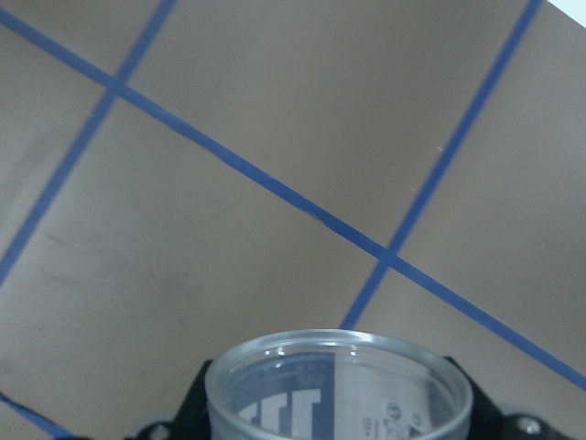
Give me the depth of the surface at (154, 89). Estimated at 31.4 cm.
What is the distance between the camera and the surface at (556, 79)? The camera is 33.7 cm from the surface at (556, 79).
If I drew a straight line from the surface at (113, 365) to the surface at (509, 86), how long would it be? They're about 37.1 cm apart.
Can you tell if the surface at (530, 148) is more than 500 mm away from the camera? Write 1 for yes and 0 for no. 0
